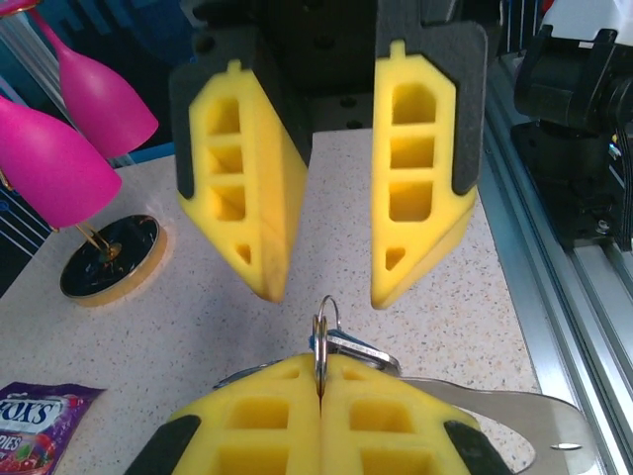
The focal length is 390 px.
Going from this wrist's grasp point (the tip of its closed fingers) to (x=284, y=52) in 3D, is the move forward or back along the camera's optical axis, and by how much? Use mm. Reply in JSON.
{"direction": "forward", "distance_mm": 29}

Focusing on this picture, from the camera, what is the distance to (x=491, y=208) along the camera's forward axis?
0.417 metres

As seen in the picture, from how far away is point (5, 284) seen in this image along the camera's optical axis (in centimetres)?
60.0

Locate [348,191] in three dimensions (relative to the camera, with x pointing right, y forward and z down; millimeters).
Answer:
(42, 507, -60)

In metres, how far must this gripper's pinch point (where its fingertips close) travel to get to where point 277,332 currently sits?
0.306

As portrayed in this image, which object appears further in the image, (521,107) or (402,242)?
(521,107)

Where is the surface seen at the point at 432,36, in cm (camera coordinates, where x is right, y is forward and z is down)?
(2.8, 9.0, -4.8)

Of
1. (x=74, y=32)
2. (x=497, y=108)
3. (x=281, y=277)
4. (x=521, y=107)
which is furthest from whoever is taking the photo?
(x=74, y=32)

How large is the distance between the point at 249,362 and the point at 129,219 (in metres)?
0.344

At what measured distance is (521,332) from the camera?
0.317 metres

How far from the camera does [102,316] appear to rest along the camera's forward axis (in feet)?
1.598

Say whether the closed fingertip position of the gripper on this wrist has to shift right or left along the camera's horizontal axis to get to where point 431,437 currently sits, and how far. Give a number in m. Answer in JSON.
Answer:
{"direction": "right", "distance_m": 0.017}

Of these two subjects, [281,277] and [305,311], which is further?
[305,311]

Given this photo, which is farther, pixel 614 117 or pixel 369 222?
pixel 369 222

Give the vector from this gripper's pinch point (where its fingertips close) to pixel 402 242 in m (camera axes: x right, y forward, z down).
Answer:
(0.020, 0.002, -0.033)

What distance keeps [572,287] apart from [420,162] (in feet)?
0.999

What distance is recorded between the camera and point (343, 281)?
40.8 centimetres

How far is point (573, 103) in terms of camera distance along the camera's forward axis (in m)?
0.311

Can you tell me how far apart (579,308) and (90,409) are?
1.548ft

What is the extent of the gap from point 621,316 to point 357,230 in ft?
0.841

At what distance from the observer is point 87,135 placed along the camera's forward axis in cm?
44.8

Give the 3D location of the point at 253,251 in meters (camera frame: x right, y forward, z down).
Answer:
(-0.017, 0.105, 0.004)

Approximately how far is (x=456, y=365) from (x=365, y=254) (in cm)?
15.3

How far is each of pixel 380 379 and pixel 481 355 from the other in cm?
27.1

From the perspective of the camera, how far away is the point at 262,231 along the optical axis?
0.343ft

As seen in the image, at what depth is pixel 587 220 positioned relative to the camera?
0.355 meters

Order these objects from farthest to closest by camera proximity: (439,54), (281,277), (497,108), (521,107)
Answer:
1. (497,108)
2. (521,107)
3. (281,277)
4. (439,54)
